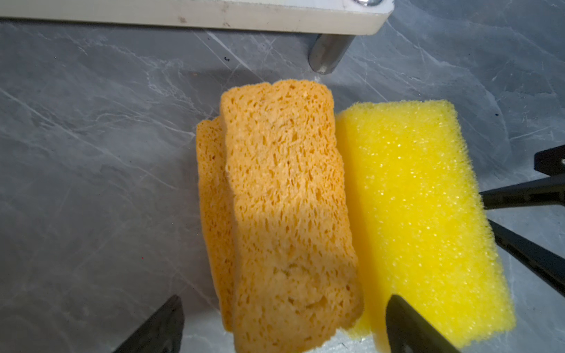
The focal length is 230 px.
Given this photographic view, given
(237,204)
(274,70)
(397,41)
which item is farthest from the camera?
(397,41)

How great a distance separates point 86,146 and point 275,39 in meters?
0.153

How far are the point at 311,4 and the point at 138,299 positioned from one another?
7.23 inches

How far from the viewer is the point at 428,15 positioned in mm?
242

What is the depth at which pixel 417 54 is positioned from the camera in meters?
0.227

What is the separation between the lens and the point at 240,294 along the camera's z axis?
9.1cm

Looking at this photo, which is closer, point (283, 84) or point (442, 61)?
point (283, 84)

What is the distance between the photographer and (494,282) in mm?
112

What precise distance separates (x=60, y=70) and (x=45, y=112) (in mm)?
29

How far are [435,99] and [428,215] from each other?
156mm

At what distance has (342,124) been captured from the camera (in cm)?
11.8

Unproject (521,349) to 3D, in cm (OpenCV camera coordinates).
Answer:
(19.3, 13.1, 18.6)

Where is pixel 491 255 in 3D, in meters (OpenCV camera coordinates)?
(0.105, 0.037, 0.115)

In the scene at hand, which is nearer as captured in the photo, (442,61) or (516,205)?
(516,205)

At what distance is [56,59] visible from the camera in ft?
0.505

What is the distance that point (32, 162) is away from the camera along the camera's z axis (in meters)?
0.140

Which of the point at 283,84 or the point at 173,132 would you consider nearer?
the point at 283,84

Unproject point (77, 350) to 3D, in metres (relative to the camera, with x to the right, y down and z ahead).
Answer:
(-0.109, 0.087, 0.127)

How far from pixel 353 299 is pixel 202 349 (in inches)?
3.89

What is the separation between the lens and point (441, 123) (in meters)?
0.127

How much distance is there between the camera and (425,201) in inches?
4.53

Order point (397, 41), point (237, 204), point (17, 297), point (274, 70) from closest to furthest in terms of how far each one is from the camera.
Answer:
1. point (237, 204)
2. point (17, 297)
3. point (274, 70)
4. point (397, 41)

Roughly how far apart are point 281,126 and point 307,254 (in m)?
0.054
